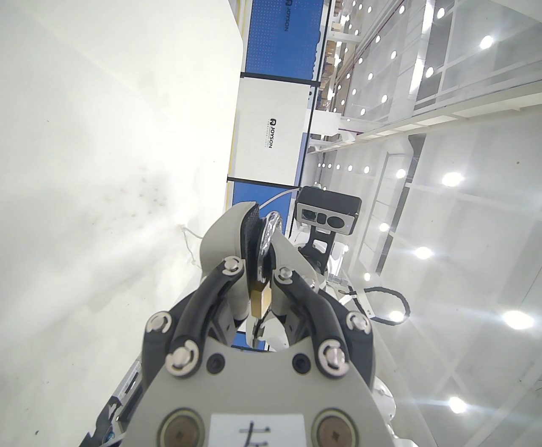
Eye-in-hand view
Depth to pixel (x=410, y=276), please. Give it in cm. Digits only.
681
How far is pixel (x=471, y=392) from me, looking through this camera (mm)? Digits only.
4580
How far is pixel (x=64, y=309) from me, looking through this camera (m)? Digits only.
0.16
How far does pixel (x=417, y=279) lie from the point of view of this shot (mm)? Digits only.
6552
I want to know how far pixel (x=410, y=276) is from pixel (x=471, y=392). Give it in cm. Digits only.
344
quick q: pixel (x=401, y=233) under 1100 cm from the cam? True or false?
True.
